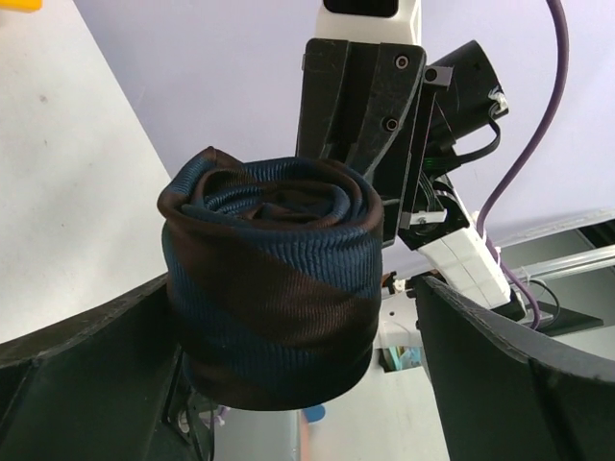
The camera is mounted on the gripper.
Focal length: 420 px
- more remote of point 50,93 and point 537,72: point 537,72
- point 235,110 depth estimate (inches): 28
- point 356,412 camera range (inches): 98
